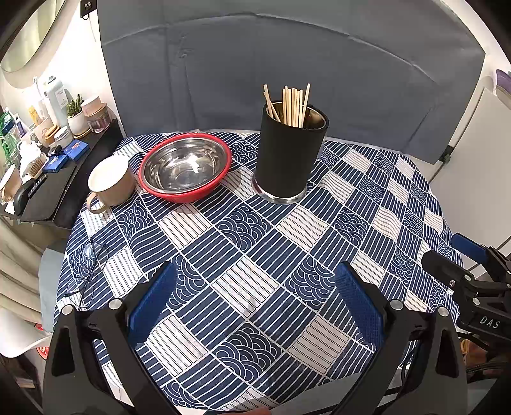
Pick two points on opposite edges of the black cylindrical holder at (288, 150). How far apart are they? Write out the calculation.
Actual size ≈ 9.8 cm
Edges: (258, 149), (315, 158)
Size in pixels = √((315 - 258)² + (158 - 149)²) = 58 px
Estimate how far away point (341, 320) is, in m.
0.253
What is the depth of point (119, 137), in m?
0.467
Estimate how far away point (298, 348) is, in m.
0.228
